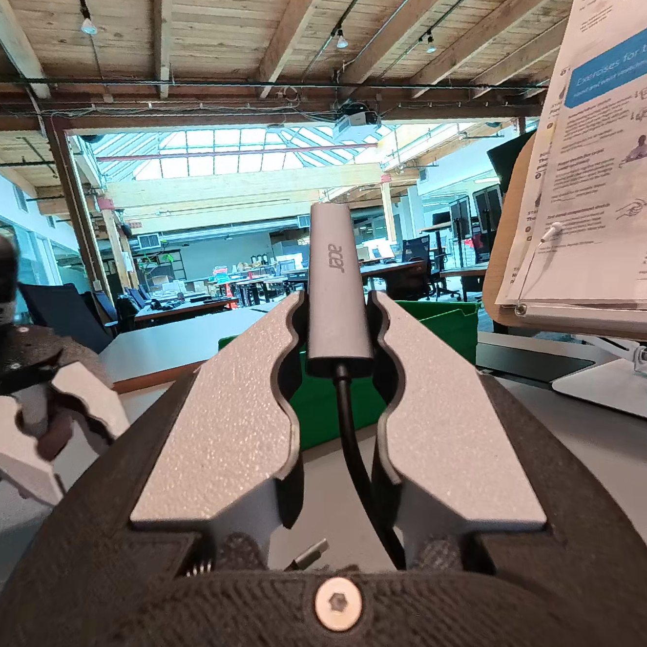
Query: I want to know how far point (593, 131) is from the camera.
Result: about 14.8in
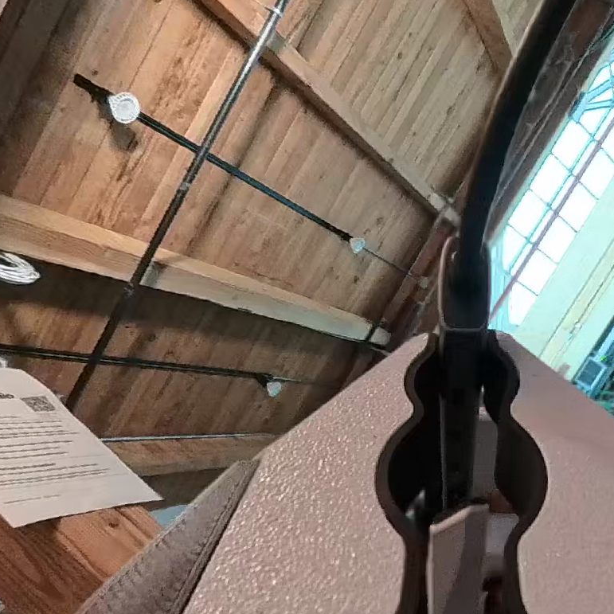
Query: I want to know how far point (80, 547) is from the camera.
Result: about 40.3in
